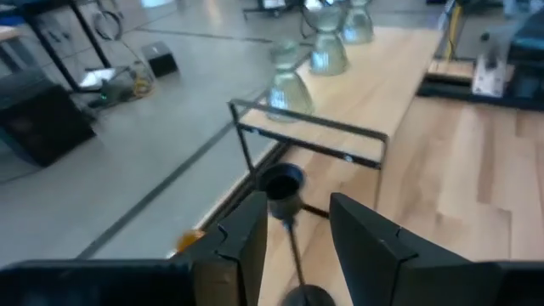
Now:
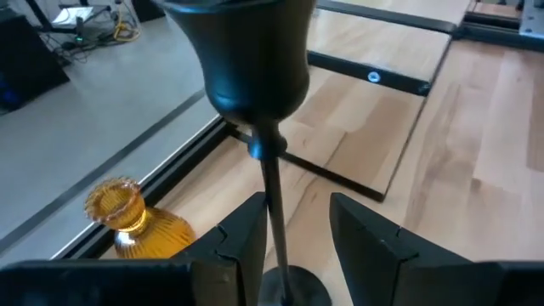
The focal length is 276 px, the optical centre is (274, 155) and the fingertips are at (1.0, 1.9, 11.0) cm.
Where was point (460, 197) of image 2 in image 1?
[428, 227]
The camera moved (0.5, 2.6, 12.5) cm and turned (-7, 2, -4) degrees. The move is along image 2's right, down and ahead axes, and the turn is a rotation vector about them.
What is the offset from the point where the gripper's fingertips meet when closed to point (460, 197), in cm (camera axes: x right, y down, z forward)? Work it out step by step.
In image 1: (428, 227)
Lens distortion: small
Corrected for the turn = (428, 227) rotated by (7, -2, 4) degrees = (408, 201)
Shift in x = 408 - 460 = -52 px
Pixels from centre = 408 - 274 = 134 px
Depth = (focal length * move right - pixels from centre * move ahead) / shift = (276 * 0.5 - 134 * 12.5) / (-52) = (138 - 1675) / (-52) = -1537 / (-52) = 29.6 cm
Right of the camera ~ 20.2 cm
Down from the camera ~ 4.6 cm
Offset = (right, down, depth) - fingertips = (20.2, 4.6, 29.6) - (1.0, 1.9, 11.0) = (19.2, 2.7, 18.6) cm
Between the fingers? no
